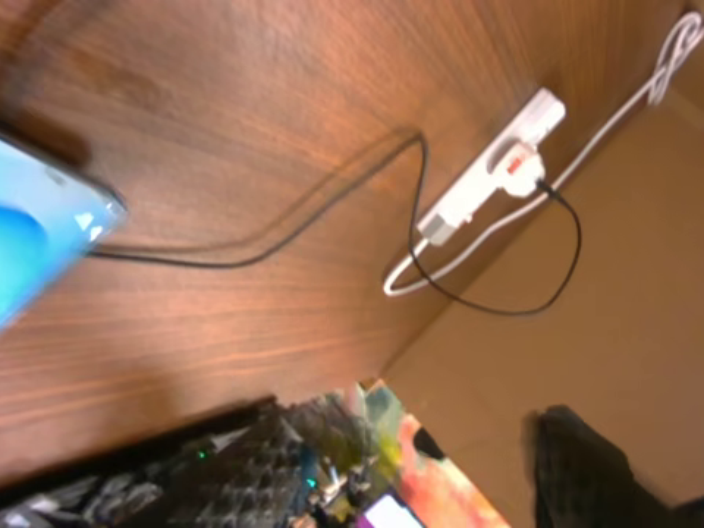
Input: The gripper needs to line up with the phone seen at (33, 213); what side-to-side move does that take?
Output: 16.6 cm to the left.
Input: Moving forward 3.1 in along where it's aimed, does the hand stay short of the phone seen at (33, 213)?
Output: Yes.
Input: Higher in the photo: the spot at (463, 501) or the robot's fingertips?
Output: The robot's fingertips.
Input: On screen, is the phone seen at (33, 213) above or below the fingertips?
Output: Above.
